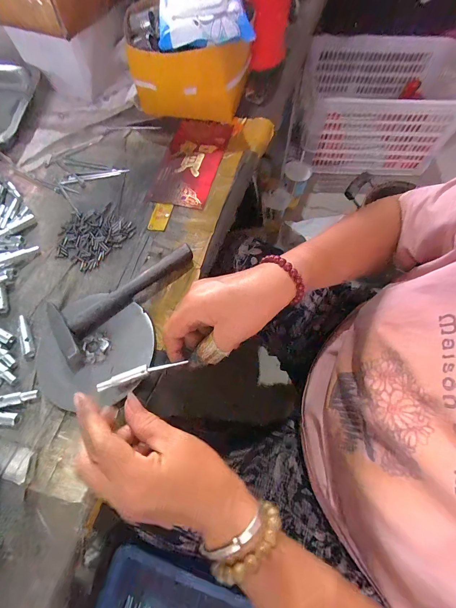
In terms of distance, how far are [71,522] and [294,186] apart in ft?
3.35

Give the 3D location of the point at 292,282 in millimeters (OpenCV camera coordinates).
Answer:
(62, -21, 274)

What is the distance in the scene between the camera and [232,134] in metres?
0.43

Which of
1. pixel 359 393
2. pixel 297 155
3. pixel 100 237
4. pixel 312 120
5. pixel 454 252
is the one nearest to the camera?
pixel 454 252

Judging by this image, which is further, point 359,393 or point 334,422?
point 334,422

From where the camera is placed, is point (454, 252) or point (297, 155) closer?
point (454, 252)

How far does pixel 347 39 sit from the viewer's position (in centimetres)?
122.4

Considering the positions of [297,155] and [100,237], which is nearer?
[100,237]

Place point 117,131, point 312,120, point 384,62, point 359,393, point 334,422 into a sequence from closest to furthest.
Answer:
point 359,393
point 334,422
point 117,131
point 312,120
point 384,62

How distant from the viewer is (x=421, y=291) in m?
0.26

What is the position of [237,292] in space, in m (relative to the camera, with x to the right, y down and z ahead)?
(0.009, -0.011, 0.271)

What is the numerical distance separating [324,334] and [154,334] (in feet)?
0.93

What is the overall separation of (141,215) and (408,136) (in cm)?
122.5

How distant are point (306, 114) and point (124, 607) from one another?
135.4 cm

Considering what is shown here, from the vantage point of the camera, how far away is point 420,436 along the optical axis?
0.748ft

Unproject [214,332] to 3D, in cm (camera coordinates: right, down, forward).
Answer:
(-1.3, 2.7, 27.0)

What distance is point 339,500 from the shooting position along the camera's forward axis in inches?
12.64

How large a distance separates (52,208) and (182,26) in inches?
11.09

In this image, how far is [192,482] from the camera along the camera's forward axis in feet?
0.75

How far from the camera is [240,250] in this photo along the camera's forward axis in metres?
0.46

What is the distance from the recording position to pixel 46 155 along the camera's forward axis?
1.451ft

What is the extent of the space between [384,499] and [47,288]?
41.1cm

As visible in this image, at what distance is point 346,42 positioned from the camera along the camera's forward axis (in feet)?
4.06
